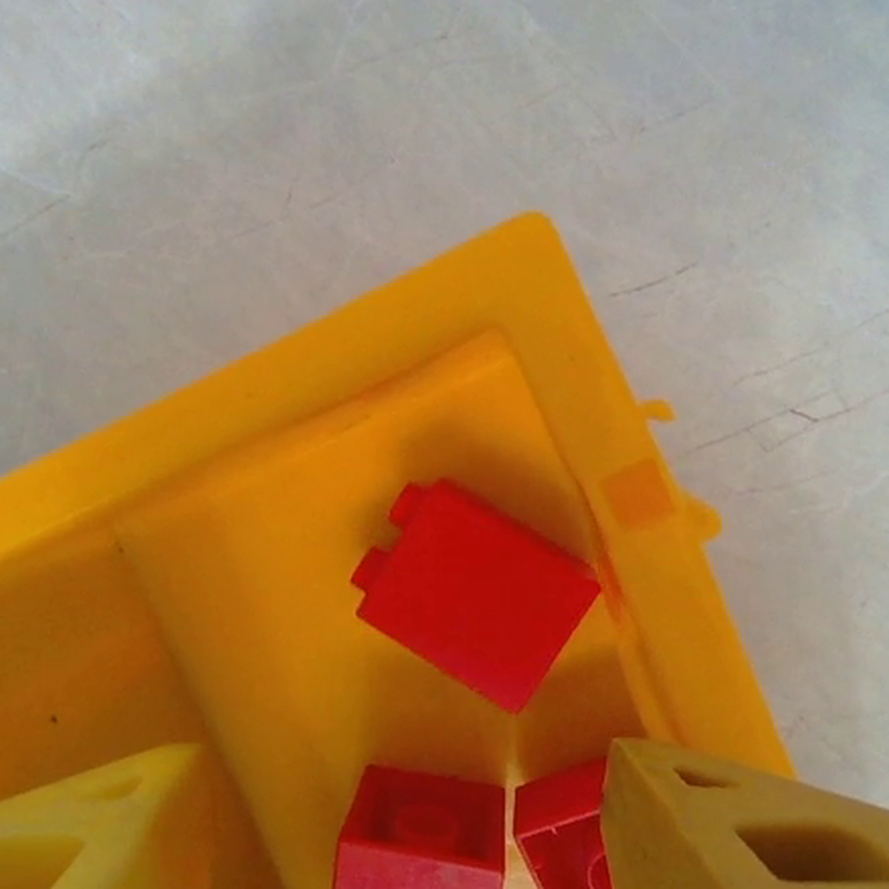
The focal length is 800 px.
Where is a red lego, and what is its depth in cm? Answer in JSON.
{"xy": [471, 590], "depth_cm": 15.0}
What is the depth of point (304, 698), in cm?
18.2
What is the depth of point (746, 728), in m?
0.10
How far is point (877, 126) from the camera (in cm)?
15.1
